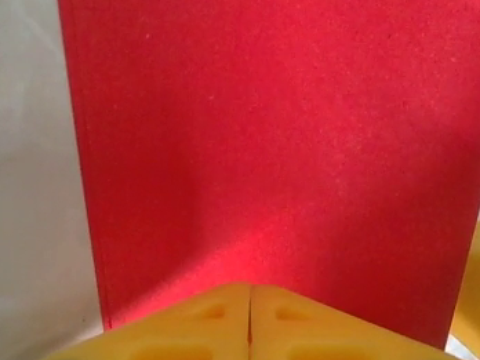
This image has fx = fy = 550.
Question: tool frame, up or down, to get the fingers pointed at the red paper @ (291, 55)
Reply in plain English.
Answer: In the gripper's own frame, the vertical direction toward the red paper @ (291, 55) is up.

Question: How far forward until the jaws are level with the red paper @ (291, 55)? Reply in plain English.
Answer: The remaining forward travel before the fingers are even with the red paper @ (291, 55) is 1.3 cm.

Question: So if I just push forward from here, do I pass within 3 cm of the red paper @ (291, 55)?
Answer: no

